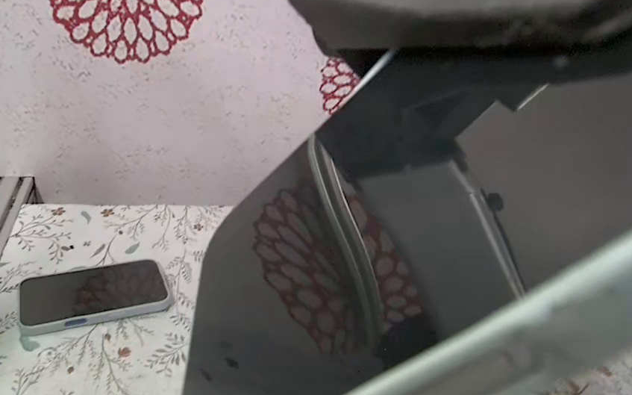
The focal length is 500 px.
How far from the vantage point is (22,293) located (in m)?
0.460

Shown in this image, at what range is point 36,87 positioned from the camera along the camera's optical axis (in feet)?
1.979

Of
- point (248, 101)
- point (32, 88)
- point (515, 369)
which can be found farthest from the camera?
point (248, 101)

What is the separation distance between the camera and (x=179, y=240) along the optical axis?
603 mm

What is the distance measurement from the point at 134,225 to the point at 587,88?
60.6cm

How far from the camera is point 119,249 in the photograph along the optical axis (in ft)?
1.847

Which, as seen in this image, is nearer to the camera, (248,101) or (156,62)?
(156,62)

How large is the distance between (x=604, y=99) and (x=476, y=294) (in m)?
0.027

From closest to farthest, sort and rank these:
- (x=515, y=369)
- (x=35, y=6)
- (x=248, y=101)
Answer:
1. (x=515, y=369)
2. (x=35, y=6)
3. (x=248, y=101)

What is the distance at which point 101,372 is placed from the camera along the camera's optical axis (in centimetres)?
42.0

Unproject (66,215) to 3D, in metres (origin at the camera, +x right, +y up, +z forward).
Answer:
(-0.323, -0.022, 0.596)

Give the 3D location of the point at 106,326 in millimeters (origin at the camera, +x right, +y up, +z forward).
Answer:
(-206, -119, 463)

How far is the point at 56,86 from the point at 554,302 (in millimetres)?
684

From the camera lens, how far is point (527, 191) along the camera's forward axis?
6.5cm

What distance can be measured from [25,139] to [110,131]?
11.7 cm

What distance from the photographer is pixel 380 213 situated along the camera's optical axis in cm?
8.2

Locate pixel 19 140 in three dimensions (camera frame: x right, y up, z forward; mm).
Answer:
(-412, 73, 628)

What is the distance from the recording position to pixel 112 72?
2.052ft

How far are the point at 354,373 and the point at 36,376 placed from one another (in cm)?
43.3

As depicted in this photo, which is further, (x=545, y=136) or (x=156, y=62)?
(x=156, y=62)

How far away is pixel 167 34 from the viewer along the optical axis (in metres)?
0.627

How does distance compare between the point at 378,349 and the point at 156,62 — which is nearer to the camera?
the point at 378,349
